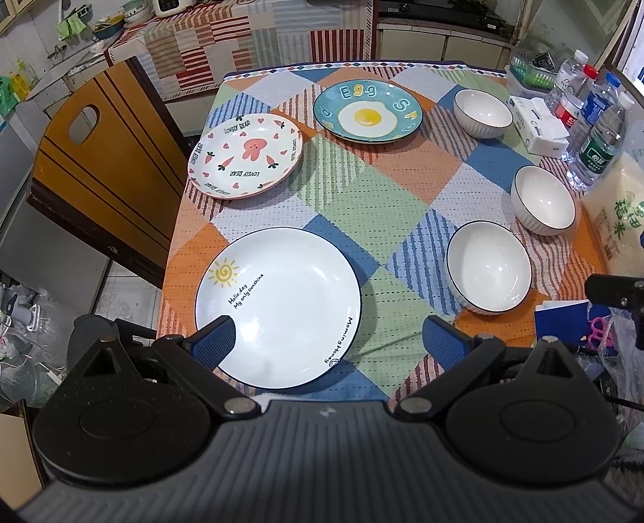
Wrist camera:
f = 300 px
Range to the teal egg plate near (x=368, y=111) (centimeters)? 52.8 centimeters
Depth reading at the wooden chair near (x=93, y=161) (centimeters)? 43.7 centimeters
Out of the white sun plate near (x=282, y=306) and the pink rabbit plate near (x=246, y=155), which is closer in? The white sun plate
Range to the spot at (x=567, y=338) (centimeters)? 30.9 centimeters
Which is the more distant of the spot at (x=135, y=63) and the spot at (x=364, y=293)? The spot at (x=135, y=63)
